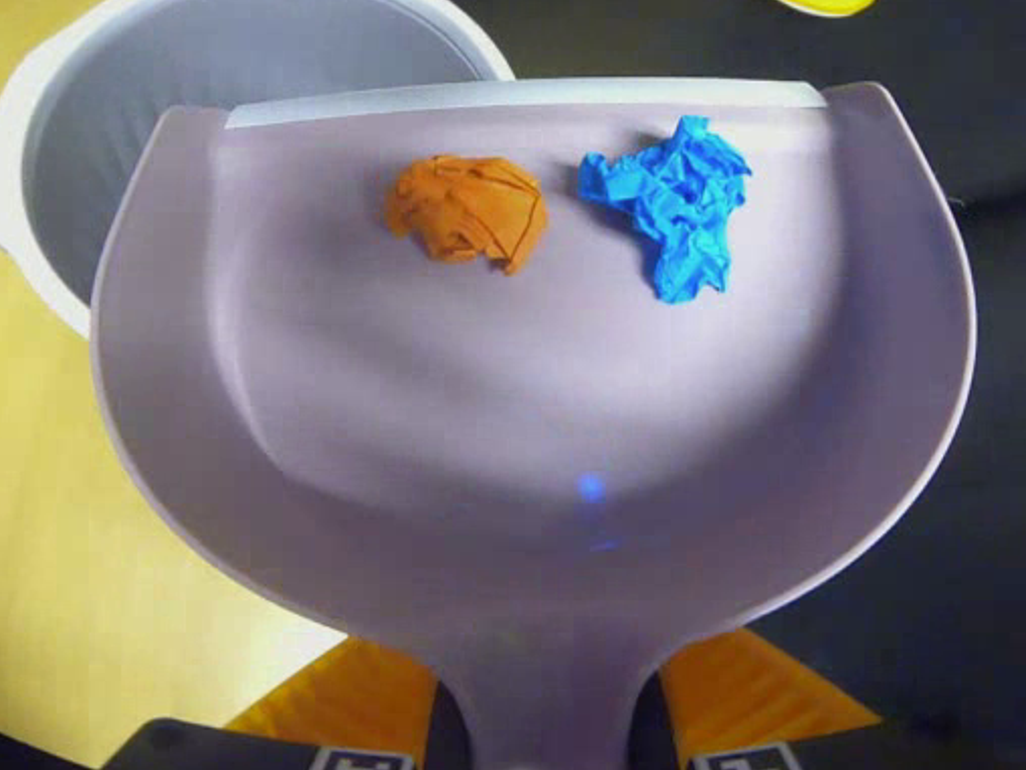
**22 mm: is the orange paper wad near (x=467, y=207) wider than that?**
Yes

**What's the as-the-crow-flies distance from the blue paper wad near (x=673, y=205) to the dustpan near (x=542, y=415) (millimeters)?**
Approx. 68 mm

